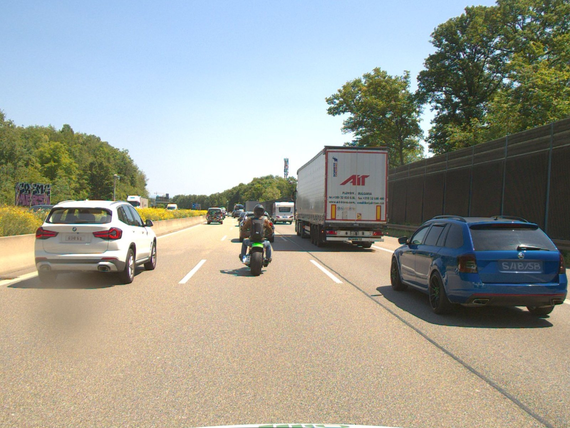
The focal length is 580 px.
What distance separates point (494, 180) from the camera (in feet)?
92.8

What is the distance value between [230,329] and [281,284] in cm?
494

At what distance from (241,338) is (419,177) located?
34976 mm

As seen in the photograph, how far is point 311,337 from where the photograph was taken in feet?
23.3

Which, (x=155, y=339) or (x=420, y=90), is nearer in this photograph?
(x=155, y=339)

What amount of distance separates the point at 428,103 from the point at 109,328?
232ft

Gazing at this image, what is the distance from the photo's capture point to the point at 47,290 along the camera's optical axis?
10.8 metres

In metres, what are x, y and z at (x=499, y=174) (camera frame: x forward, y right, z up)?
(27.73, 10.25, 1.82)

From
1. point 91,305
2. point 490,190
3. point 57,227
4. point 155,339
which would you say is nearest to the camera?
point 155,339

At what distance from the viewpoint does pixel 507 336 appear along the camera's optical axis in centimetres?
732

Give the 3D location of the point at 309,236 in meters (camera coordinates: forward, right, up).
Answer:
(33.52, 1.40, -1.25)

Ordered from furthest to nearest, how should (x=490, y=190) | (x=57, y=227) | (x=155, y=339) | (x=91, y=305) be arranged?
(x=490, y=190) → (x=57, y=227) → (x=91, y=305) → (x=155, y=339)

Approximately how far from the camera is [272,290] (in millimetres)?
11319

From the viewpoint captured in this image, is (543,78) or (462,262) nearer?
(462,262)

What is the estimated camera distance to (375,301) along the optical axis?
32.9ft

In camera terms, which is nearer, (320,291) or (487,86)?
(320,291)

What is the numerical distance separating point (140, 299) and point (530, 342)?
627 cm

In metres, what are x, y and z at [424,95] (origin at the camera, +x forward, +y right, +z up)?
(72.82, 17.57, 14.27)

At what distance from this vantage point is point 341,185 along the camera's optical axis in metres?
22.7

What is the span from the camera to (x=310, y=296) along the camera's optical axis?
1064 cm

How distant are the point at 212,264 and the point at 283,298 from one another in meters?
6.74

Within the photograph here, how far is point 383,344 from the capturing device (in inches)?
263

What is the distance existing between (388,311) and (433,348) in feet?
8.56
